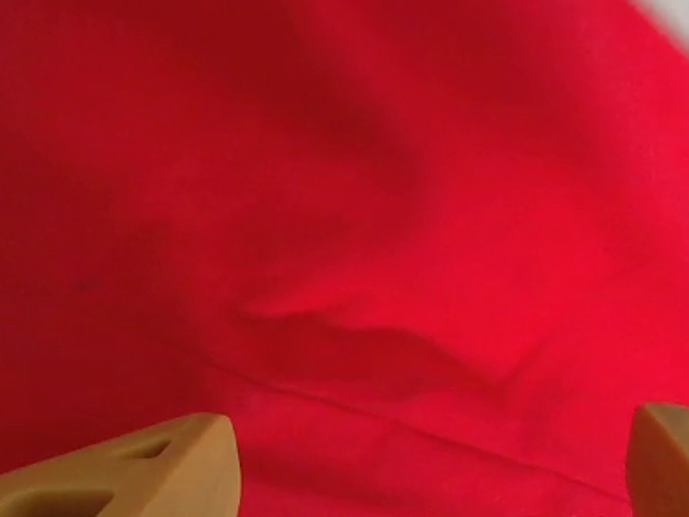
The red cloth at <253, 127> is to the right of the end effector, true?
nope
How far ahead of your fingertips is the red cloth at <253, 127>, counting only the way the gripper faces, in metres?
0.035 m
